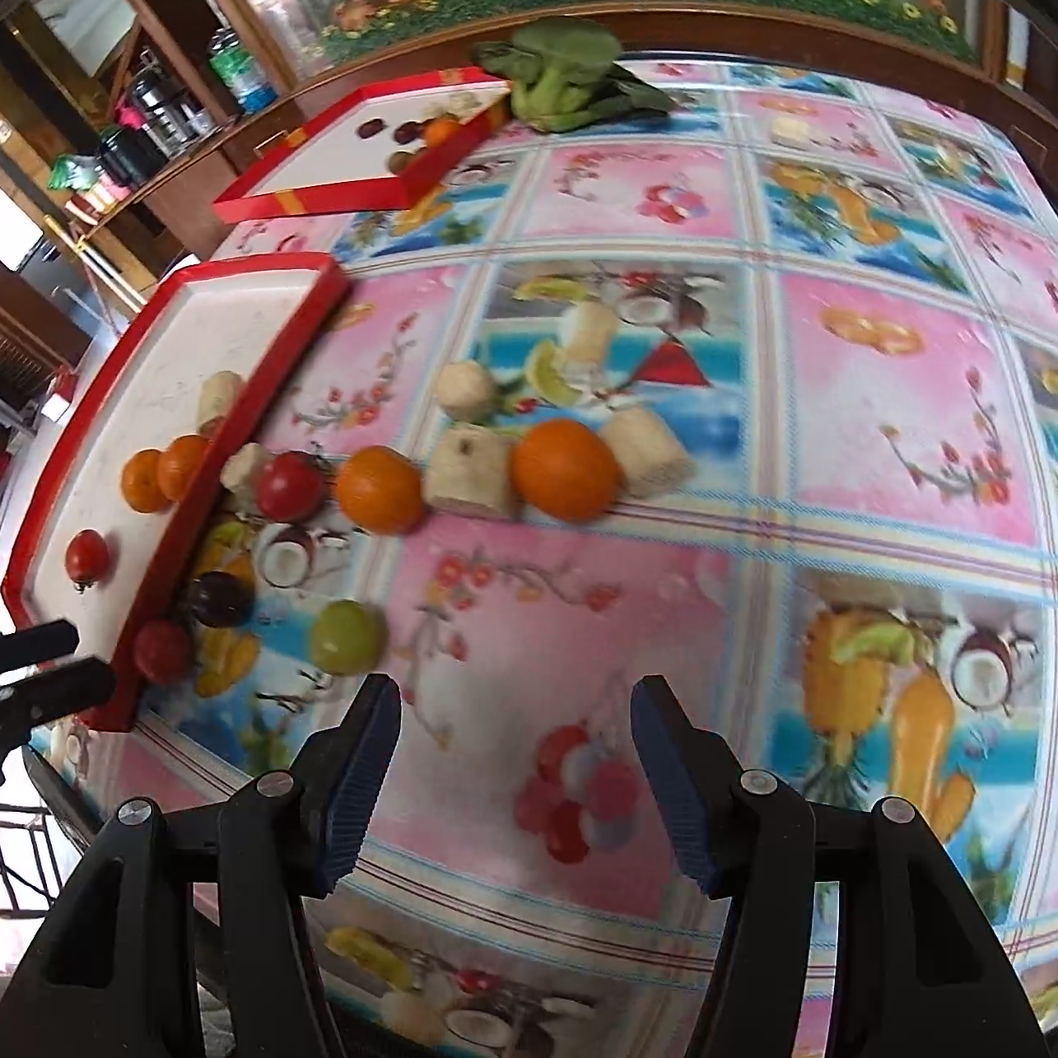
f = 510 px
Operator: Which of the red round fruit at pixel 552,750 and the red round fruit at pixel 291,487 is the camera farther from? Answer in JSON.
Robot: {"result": "red round fruit at pixel 291,487"}
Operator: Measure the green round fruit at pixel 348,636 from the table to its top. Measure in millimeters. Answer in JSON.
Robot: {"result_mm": 20}
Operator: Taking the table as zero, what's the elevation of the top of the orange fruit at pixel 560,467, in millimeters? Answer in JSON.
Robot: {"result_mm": 31}
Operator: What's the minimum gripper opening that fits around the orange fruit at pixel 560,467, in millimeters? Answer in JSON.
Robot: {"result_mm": 36}
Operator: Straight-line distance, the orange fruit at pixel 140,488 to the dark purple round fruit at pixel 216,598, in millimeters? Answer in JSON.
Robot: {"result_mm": 98}
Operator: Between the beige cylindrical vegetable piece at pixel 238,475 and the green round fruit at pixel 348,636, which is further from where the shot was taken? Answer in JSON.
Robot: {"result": "beige cylindrical vegetable piece"}
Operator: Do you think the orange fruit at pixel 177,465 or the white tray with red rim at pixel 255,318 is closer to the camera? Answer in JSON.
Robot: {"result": "orange fruit"}
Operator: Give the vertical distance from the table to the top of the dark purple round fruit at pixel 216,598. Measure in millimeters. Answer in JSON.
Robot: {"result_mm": 22}
